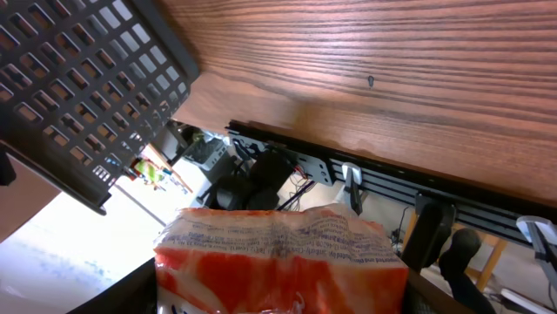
<question>Please report the distance between the lens and point (177, 193).</question>
<answer>around 288.3 cm</answer>
<question>the depth at point (436, 291)?</question>
<answer>around 6.3 cm</answer>
<question>Point (268, 291) is how far from the camera?</question>
<answer>around 7.3 cm</answer>
